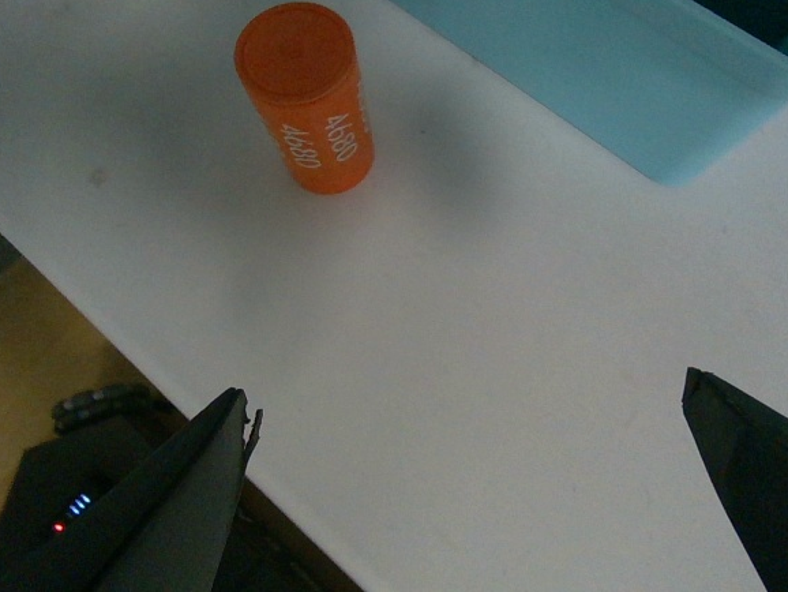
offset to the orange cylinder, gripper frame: left 1.9in / up 1.3in / forward 5.5in
